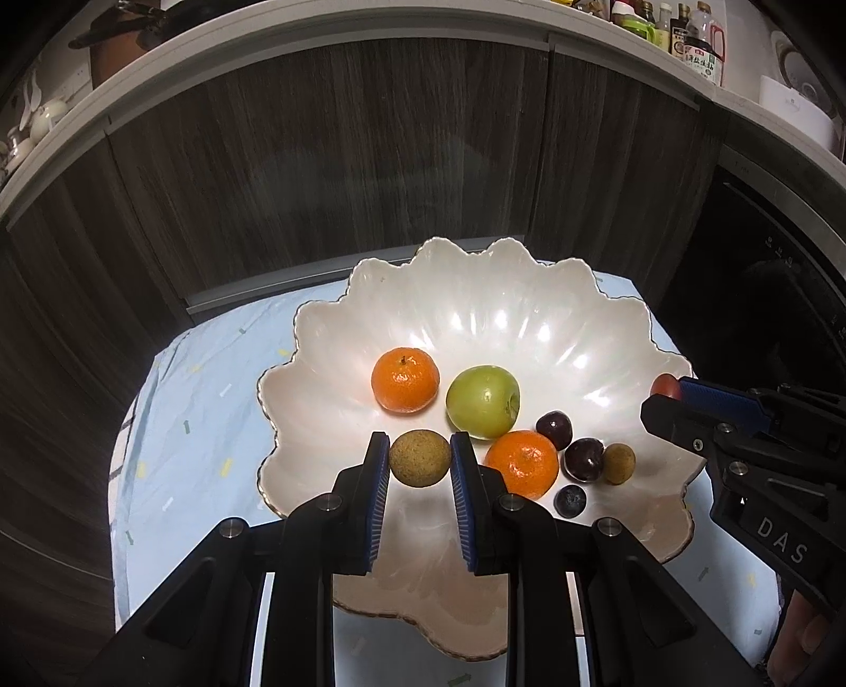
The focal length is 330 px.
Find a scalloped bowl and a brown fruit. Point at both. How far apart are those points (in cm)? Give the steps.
Scalloped bowl: pixel (529, 328), depth ≈ 26.8 cm
Brown fruit: pixel (419, 457), depth ≈ 10.9 cm
Gap in the image plane ≈ 11.3 cm
Depth gap = 26.8 - 10.9 = 15.9 cm
Straight-line distance = sqrt(gap in the image plane^2 + depth gap^2) = sqrt(11.3^2 + 15.9^2) = 19.5 cm
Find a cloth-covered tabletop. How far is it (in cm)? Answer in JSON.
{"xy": [175, 423], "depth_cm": 23.1}
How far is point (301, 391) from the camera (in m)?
0.200
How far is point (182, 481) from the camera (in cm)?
19.8
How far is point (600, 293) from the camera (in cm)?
23.7
